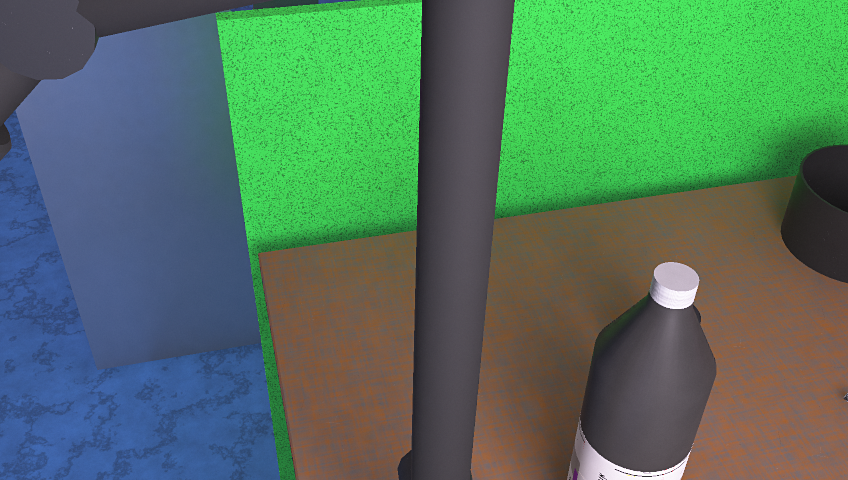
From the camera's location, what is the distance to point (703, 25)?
110.3 cm

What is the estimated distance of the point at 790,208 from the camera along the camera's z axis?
109.9 cm

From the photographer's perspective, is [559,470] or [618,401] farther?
[559,470]

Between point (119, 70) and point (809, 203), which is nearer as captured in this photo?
point (809, 203)

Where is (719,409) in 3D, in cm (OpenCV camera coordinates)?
(30.5, 17.5, 90.1)

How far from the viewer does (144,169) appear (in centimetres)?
185.6

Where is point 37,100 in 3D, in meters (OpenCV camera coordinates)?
(-0.753, -0.272, 1.703)

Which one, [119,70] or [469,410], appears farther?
[119,70]

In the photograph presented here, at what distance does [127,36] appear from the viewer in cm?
166.9

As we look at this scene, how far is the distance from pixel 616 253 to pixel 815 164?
0.951 ft

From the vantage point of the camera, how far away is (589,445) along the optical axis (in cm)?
67.2

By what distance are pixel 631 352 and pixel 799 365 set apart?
17.24 inches

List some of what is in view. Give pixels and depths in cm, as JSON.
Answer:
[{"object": "bottle", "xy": [646, 386], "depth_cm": 60.4}]

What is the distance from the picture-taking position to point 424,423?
55.2 centimetres

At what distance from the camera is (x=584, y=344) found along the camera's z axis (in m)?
0.970

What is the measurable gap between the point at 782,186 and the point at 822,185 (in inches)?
2.52

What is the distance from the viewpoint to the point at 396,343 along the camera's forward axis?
965 mm

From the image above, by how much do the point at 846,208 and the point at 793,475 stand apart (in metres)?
0.475
